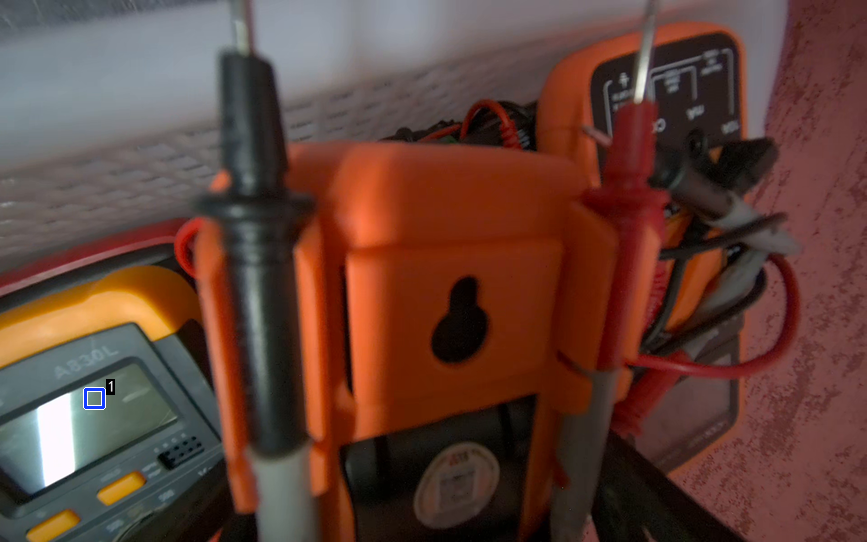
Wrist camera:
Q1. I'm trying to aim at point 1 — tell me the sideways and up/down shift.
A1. 95 millimeters to the left, 18 millimeters up

